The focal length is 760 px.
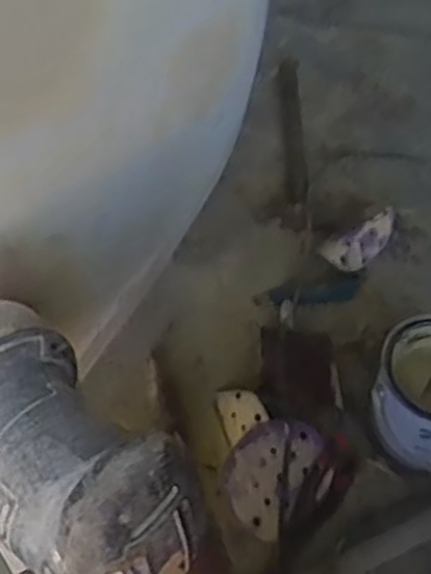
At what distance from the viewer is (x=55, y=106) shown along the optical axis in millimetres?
401

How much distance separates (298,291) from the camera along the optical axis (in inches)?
43.88

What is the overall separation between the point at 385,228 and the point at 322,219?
0.434ft

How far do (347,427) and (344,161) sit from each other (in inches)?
19.28

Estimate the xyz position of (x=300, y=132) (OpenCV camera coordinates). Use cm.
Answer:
(15.2, -27.6, 133.5)

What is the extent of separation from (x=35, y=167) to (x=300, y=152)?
92.6cm

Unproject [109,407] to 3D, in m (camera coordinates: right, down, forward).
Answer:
(-0.141, 0.161, 1.042)

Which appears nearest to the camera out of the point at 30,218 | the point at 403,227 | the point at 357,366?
the point at 30,218

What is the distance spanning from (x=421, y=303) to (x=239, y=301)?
26.6 centimetres

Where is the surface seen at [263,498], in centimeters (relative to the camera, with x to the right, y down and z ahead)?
(5.8, 24.7, 89.9)

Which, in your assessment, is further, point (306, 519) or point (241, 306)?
point (241, 306)

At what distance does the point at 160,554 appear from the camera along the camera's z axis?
333mm

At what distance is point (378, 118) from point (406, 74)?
0.171 m

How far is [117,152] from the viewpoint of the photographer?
47.6 centimetres

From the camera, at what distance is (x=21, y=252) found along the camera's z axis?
0.434 m

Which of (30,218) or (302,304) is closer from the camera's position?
(30,218)

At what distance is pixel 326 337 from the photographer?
104.6 centimetres

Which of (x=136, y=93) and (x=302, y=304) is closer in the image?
(x=136, y=93)

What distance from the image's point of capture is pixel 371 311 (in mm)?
1103

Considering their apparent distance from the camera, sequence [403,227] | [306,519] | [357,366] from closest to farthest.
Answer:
1. [306,519]
2. [357,366]
3. [403,227]

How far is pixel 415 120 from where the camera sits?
1.295m

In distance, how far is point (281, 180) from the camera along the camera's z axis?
1259mm

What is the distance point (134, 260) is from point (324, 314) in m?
0.557
